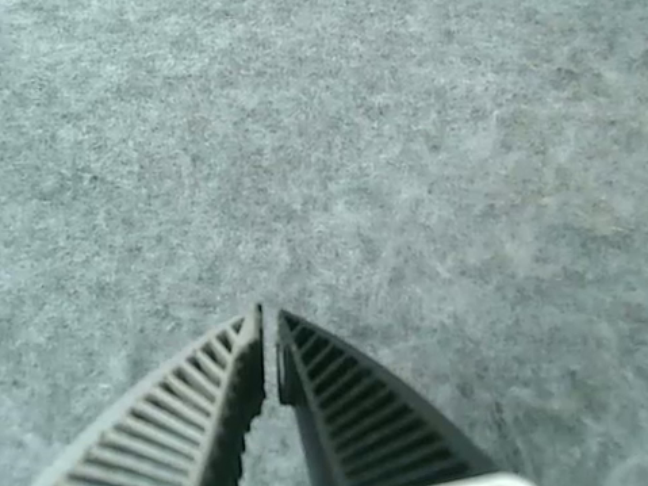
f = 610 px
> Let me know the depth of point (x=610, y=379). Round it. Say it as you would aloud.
Seventeen centimetres
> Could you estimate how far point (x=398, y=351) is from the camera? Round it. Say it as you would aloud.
Seventeen centimetres
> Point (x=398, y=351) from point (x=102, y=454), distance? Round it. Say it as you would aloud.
Ten centimetres
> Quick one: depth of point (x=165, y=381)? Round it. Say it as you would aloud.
Ten centimetres
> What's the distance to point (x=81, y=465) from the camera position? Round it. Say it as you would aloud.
Nine centimetres
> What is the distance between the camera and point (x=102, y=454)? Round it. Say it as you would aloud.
Nine centimetres
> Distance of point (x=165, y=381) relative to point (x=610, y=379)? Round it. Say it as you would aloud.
Thirteen centimetres
